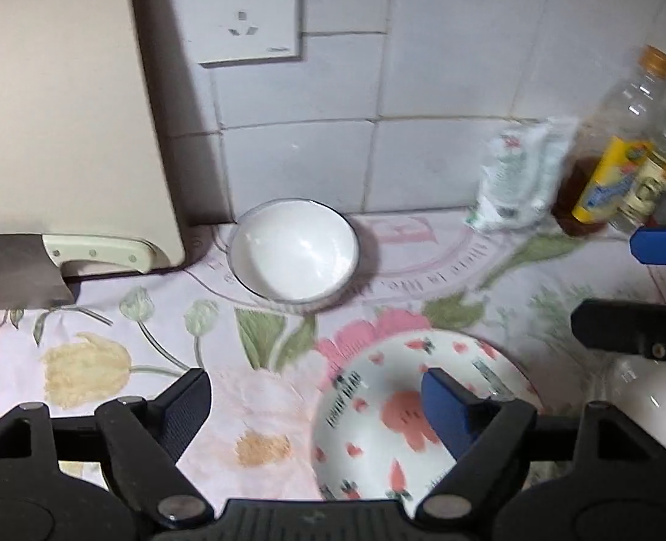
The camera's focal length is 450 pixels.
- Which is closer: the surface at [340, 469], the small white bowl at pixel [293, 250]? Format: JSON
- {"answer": "surface at [340, 469]"}
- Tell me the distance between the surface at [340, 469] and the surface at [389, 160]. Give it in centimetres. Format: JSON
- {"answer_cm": 30.7}
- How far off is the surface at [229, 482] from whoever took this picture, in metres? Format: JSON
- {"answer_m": 0.337}
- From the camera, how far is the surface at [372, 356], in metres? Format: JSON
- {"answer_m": 0.368}
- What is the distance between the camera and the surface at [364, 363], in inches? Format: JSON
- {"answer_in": 14.4}
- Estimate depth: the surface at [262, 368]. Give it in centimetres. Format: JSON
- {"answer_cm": 39.9}
